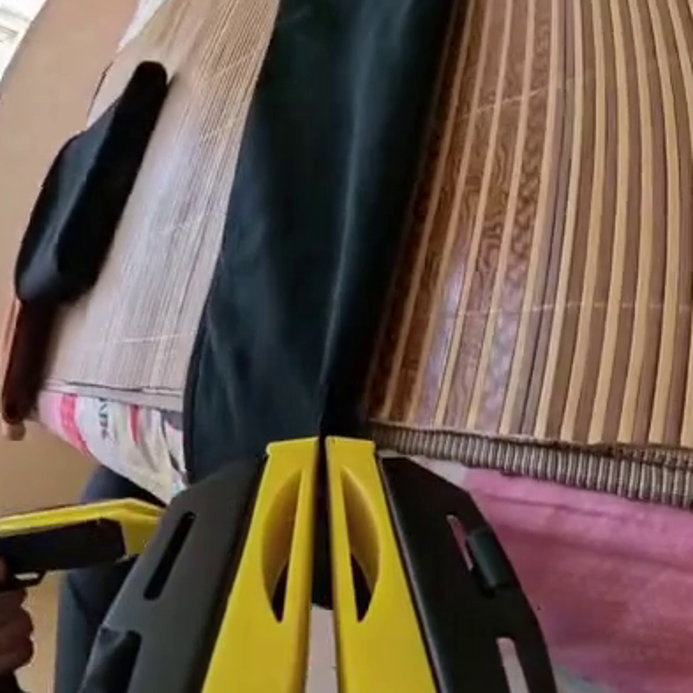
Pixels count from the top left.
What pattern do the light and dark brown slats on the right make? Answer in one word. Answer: Stripes
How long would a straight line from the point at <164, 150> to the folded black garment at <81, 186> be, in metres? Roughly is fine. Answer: approximately 0.14 m
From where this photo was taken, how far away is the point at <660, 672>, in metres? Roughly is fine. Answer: approximately 0.09 m
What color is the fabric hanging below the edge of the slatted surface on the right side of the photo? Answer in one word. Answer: Pink
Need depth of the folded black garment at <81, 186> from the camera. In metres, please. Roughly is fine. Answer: approximately 0.54 m
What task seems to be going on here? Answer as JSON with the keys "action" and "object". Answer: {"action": "folding or arranging", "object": "dark cloth item"}
